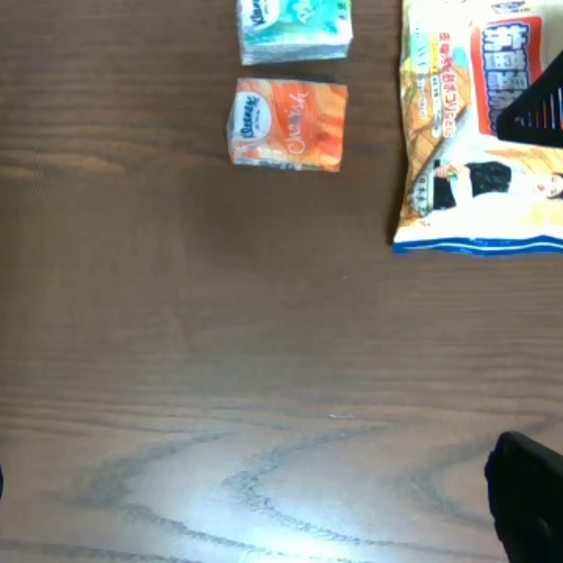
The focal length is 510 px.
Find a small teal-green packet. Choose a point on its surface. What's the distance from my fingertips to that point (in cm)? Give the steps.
Where the fingertips would meet: pixel (233, 462), depth ≈ 9.5 cm
Small teal-green packet: pixel (291, 30), depth ≈ 33.3 cm
Forward = object depth - fingertip depth = 33.3 - 9.5 = 23.8 cm
Right of the fingertips ≈ 3.6 cm
Down from the fingertips ≈ -20.0 cm
Distance = √(forward² + right² + down²) = √(23.8² + 3.6² + (-20.0)²) = 31.3 cm
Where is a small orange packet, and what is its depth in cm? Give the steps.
Pixel: (288, 114)
Opposite edges: (231, 120), (343, 129)
Size in the image = √((343 - 231)² + (129 - 120)²) = 112 px
Real size ≈ 7.2 cm
Depth = focal length × real size / size in the image = 510 × 7.2 / 112 = 32.8 cm
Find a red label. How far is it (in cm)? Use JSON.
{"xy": [507, 39], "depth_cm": 32.3}
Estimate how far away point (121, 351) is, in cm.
34.3
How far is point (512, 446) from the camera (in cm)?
8.7
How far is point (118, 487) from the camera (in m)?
0.333
